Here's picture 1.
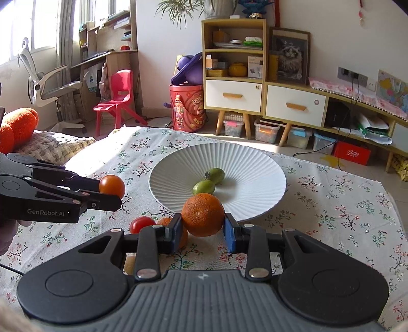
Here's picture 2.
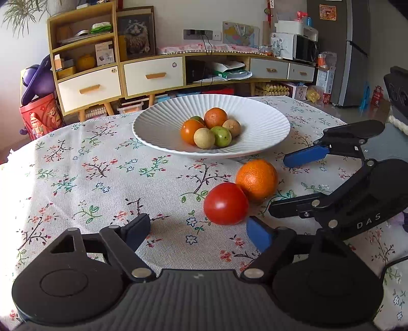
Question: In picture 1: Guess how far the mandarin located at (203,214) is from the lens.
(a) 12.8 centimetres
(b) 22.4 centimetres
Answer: (a)

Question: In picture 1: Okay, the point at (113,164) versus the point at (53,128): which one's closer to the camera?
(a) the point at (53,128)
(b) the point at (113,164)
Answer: (b)

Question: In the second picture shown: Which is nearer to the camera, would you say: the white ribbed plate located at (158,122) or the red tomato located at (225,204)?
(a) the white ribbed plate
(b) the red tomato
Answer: (b)

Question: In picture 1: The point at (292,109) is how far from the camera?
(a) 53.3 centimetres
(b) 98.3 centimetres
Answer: (b)

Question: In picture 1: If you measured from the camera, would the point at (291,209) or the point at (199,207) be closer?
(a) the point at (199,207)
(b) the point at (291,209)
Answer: (a)

